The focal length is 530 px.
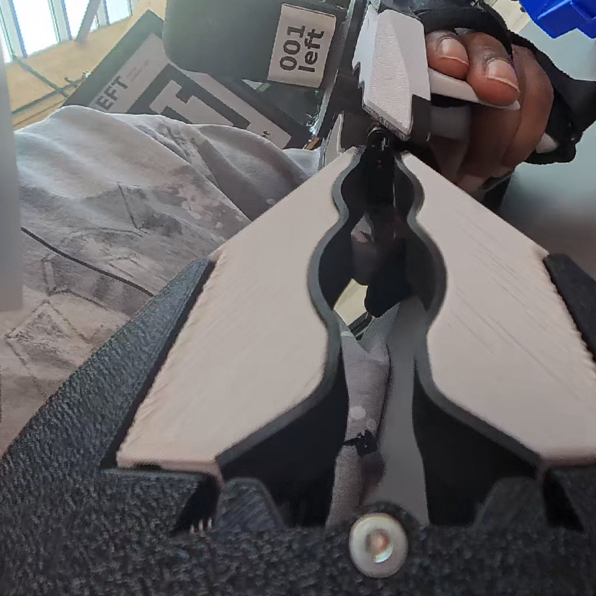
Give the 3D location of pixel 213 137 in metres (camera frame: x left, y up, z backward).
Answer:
(0.070, 0.145, -0.462)

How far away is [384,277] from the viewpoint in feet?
1.426

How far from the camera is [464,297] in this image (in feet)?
0.278

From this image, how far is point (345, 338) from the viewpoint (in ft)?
1.200

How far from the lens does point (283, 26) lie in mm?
246

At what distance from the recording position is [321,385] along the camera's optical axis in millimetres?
75

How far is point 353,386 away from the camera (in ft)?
1.127

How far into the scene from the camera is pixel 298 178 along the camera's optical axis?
0.457m

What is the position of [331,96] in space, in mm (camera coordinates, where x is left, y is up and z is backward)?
(-16, 92, -227)

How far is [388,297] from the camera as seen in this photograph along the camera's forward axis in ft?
1.441

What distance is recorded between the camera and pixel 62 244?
1.124 ft
